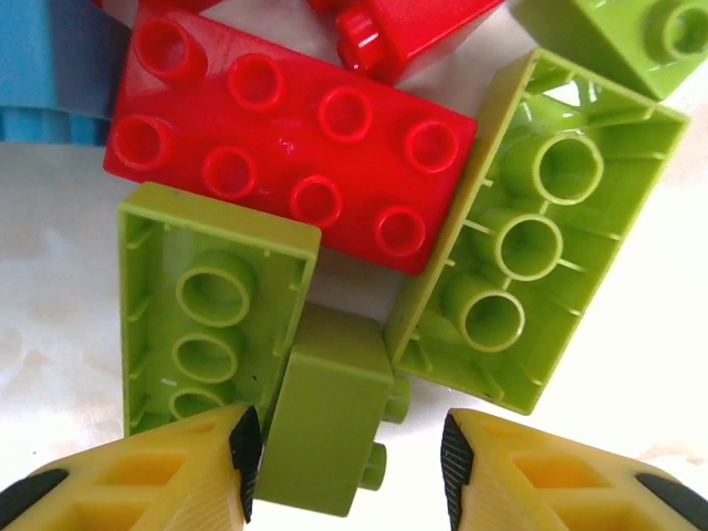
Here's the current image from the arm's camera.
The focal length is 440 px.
[request] From the camera, how far is the small lime brick?
A) 25.8 centimetres
B) 4.5 centimetres
C) 14.4 centimetres
D) 8.0 centimetres
[reply] D
[request] Lateral shift needed to align the end effector with the small lime brick?
[reply] Left 0.4 centimetres
[request] What vertical jog, in the end effector's frame, puts the fingertips in line with the small lime brick?
[reply] Up 1.0 centimetres
